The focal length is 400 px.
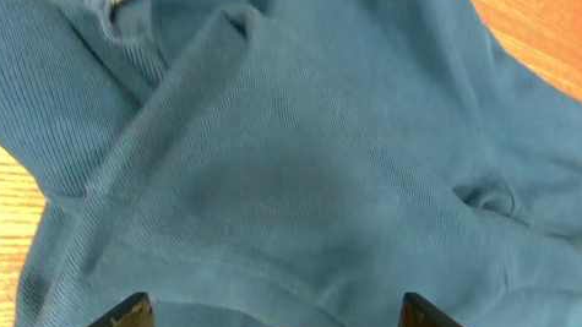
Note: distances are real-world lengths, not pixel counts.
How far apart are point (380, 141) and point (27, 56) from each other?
13.6cm

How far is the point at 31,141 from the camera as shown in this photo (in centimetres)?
12.2

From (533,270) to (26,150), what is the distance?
0.290m

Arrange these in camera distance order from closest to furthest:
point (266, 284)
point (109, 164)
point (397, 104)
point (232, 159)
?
point (109, 164) < point (232, 159) < point (266, 284) < point (397, 104)

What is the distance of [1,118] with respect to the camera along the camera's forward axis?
11.8 cm

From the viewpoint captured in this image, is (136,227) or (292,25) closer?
(136,227)

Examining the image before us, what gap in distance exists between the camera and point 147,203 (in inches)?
5.30

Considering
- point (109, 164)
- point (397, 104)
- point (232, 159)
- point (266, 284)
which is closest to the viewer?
point (109, 164)

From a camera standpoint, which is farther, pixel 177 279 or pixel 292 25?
pixel 292 25

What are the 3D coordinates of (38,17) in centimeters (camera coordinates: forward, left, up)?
(12.0, 7.7, 4.5)

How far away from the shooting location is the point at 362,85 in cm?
20.5

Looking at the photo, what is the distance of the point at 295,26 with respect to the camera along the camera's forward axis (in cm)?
18.4

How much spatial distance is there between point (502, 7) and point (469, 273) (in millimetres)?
183

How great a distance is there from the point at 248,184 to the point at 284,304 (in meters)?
0.067

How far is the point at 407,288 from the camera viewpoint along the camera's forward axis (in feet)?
0.669

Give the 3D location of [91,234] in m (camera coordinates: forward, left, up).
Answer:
(0.129, 0.066, -0.024)

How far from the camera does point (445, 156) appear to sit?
23.2cm

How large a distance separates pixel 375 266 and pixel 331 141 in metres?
0.069

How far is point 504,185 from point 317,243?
0.492 feet

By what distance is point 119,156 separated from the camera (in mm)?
130

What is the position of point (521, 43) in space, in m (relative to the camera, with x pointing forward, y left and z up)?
(0.289, -0.165, 0.086)

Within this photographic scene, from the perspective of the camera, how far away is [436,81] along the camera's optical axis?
0.722 ft

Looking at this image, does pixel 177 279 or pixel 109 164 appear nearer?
pixel 109 164
